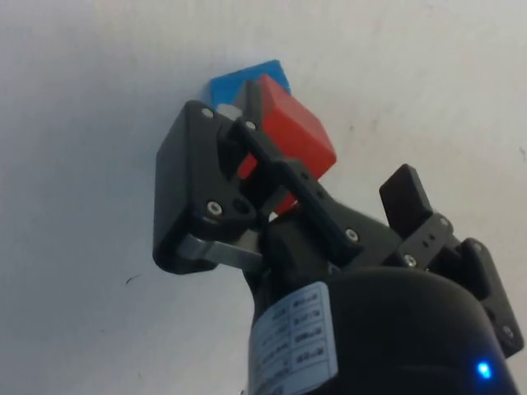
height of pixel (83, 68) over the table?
Its height is 0.0 cm.
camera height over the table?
It's 33.4 cm up.
